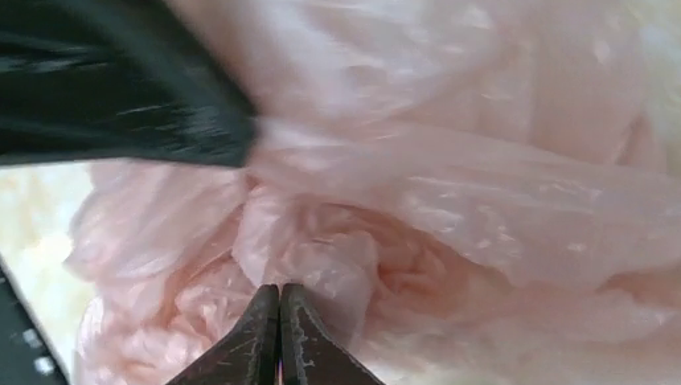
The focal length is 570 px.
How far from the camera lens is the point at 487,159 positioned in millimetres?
149

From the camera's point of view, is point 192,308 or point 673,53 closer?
point 192,308

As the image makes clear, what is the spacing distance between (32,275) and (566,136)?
264mm

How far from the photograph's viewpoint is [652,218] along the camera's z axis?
6.23 inches

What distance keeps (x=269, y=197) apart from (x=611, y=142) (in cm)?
10.5

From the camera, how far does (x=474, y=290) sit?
172mm

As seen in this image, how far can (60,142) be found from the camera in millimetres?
110

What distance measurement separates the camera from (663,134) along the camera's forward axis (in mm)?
182

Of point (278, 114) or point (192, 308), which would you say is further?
point (192, 308)

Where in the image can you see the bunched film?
(423, 162)

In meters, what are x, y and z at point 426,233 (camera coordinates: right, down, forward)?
(0.024, 0.012, 0.162)

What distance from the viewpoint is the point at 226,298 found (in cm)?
15.5

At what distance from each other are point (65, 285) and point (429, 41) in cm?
22.2

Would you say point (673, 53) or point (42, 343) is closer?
point (673, 53)

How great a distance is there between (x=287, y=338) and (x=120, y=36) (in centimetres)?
6.1

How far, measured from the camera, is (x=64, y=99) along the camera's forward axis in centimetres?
10.5

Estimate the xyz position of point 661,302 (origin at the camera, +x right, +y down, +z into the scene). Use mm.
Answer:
(93, 32, 171)

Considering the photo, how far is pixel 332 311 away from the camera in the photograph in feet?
0.46
